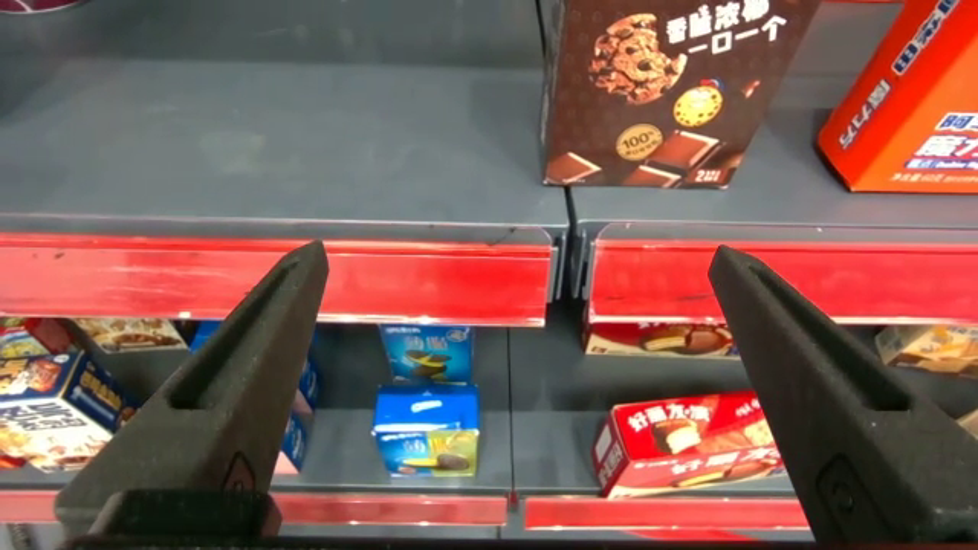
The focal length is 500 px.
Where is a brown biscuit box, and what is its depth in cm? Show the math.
Pixel: (667, 67)
Edges: (544, 93), (773, 93)
Apparent span = 773 - 544 = 229 px
Physical span ≈ 9.3 cm
Depth = focal length × physical span / apparent span = 500 × 9.3 / 229 = 20.3 cm
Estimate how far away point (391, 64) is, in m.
0.316
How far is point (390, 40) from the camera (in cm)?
33.6
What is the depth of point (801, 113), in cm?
28.5
